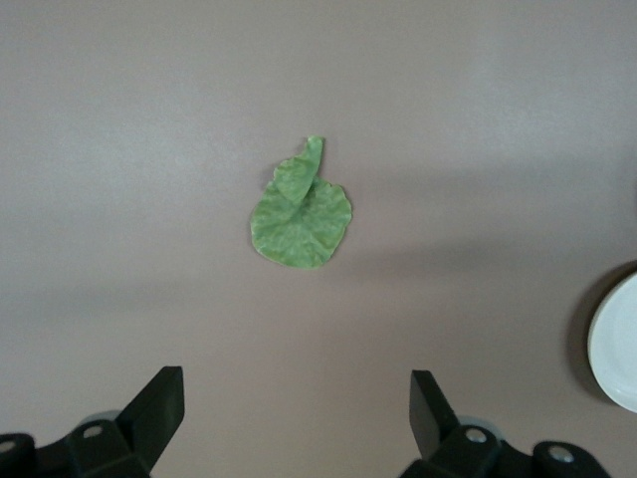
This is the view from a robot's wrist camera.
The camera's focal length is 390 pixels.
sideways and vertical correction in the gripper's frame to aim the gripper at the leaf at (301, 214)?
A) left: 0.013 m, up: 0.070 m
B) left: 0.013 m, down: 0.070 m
A
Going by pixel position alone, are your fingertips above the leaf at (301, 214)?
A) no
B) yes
A
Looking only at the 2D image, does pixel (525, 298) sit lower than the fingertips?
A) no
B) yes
A
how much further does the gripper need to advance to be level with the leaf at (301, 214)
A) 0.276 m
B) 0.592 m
A
